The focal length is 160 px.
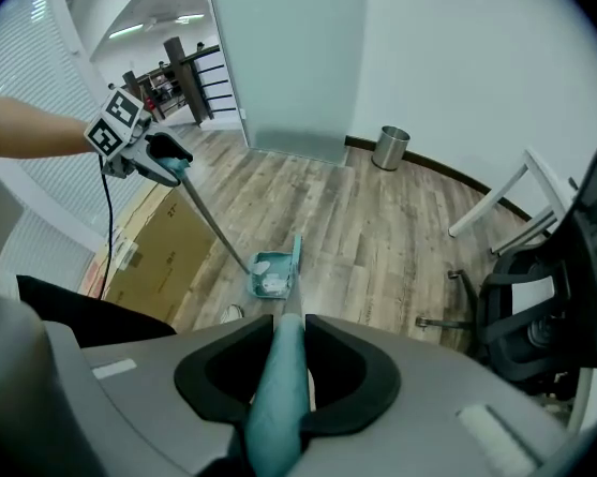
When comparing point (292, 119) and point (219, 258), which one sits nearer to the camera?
point (219, 258)

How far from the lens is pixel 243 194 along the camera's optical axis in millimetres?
1129

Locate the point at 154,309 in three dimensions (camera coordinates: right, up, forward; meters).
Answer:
(-0.701, -0.353, 0.588)

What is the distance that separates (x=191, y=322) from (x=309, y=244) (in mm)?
798

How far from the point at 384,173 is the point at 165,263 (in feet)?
5.234

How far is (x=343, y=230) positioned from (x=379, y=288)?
1.270 ft

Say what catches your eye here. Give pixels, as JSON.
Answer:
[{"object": "teal broom handle", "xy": [280, 405]}]

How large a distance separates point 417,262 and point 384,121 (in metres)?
1.133

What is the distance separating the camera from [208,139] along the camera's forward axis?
160.8cm

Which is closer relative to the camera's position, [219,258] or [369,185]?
[219,258]

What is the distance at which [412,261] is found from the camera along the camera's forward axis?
84.5 centimetres

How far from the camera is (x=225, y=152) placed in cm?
142.7

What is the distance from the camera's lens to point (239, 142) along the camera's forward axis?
150.5cm

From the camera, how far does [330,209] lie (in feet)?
3.385

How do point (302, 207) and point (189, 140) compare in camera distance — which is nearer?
point (302, 207)

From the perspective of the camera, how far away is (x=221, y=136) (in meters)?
1.613

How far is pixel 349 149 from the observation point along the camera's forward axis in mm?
1358

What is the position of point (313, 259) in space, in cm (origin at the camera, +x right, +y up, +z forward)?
(8.3, -11.8, 87.6)
